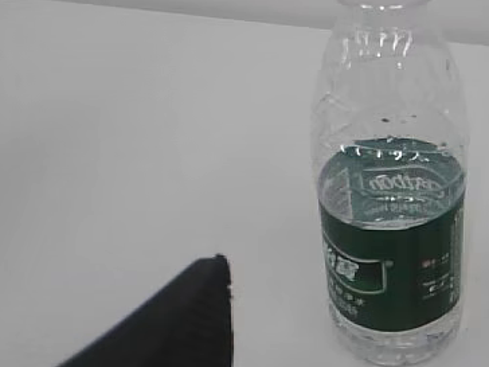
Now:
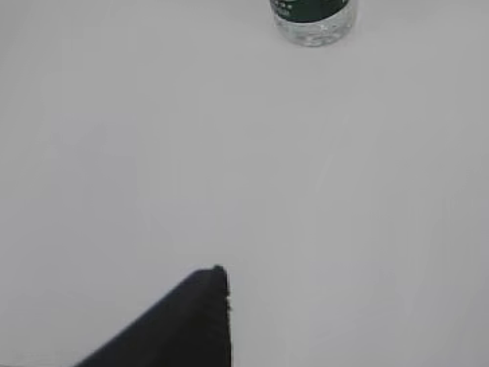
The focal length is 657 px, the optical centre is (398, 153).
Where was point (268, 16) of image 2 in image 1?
[320, 300]
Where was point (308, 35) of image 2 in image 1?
[383, 350]
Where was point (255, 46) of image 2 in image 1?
[291, 352]
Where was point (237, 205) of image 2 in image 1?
out of view
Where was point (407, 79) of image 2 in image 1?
out of view
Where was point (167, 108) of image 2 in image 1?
out of view
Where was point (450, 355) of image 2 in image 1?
out of view
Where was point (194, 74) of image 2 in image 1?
out of view
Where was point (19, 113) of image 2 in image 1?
out of view
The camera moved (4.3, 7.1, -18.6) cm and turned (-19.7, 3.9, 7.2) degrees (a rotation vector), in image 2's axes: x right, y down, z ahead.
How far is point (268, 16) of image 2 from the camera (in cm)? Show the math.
Same point in image 1: (320, 300)
Lens distortion: small
Corrected for the turn = (320, 300) rotated by (19.7, -3.9, -7.2) degrees = (281, 84)
Shift in y = 84 - 16 = 68 px
Pixels from centre = 84 - 153 = -69 px
Depth = (focal length · move down - pixels from centre · move ahead) / shift = (657 · 7.1 - (-69) · (-18.6)) / 68 = (4664.7 - 1283.4) / 68 = 3381.3 / 68 = 49.7 cm
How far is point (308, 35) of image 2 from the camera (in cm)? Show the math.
Same point in image 1: (383, 350)
Lens distortion: small
Corrected for the turn = (383, 350) rotated by (19.7, -3.9, -7.2) degrees = (349, 122)
Shift in y = 122 - 35 = 87 px
Pixels from centre = 122 - 153 = -31 px
Depth = (focal length · move down - pixels from centre · move ahead) / shift = (657 · 7.1 - (-31) · (-18.6)) / 87 = (4664.7 - 576.6) / 87 = 4088.1 / 87 = 47.0 cm
